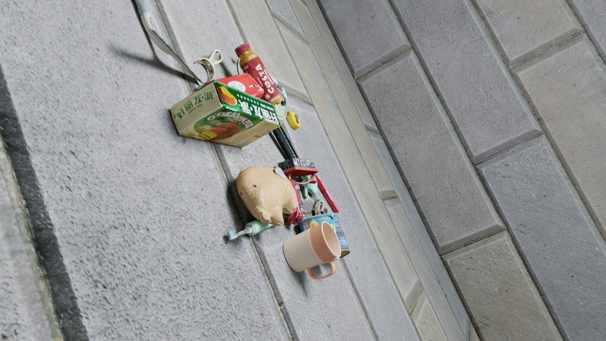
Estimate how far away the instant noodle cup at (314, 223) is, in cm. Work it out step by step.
Endpoints: (298, 224), (337, 234)
Physical size ~ 9.9 cm
Size in the image = sqrt((337 - 298)**2 + (234 - 224)**2) = 40 px
Focal length ~ 430 px
Depth = focal length * physical size / size in the image = 430 * 9.9 / 40 = 106.4 cm
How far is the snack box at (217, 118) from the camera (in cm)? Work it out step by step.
Endpoints: (173, 105), (279, 126)
Physical size ~ 22.6 cm
Size in the image = sqrt((279 - 173)**2 + (126 - 105)**2) = 108 px
Depth = focal length * physical size / size in the image = 430 * 22.6 / 108 = 90.0 cm
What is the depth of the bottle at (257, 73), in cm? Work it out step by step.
Endpoints: (239, 45), (276, 104)
Physical size ~ 18.1 cm
Size in the image = sqrt((276 - 239)**2 + (104 - 45)**2) = 70 px
Depth = focal length * physical size / size in the image = 430 * 18.1 / 70 = 111.2 cm
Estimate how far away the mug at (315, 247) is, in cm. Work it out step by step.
Endpoints: (287, 264), (339, 240)
Physical size ~ 12.7 cm
Size in the image = sqrt((339 - 287)**2 + (264 - 240)**2) = 57 px
Depth = focal length * physical size / size in the image = 430 * 12.7 / 57 = 95.8 cm
